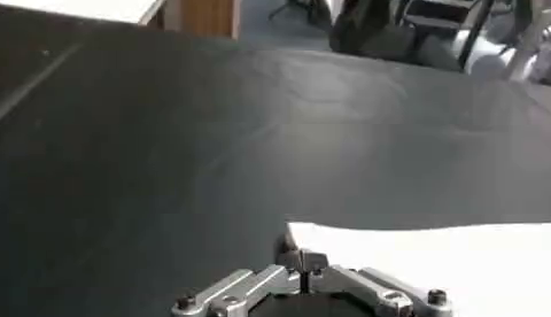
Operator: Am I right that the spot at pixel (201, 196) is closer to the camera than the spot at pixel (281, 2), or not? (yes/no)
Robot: yes
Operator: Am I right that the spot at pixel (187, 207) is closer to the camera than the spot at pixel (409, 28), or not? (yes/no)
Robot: yes
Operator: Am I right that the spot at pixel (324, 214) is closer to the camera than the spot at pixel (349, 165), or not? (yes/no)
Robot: yes
